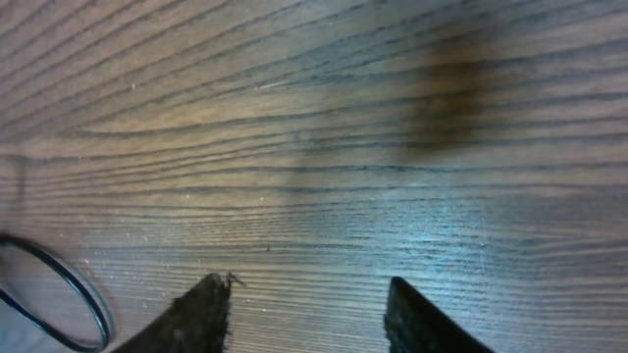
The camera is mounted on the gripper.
<question>Is pixel (204,47) more in the foreground than pixel (94,285)? Answer yes or no.</question>
<answer>Yes.</answer>
<question>Is pixel (55,323) more in the foreground than pixel (493,22)? Answer yes or no.</question>
<answer>No.</answer>
<question>Is pixel (485,91) more in the foreground than pixel (53,34)? Answer yes or no.</question>
<answer>Yes.</answer>
<question>Can you tell how far pixel (269,123) is from the camera? No need to be exact. Answer in a sentence.</question>
<answer>The camera is 0.13 m from pixel (269,123).</answer>
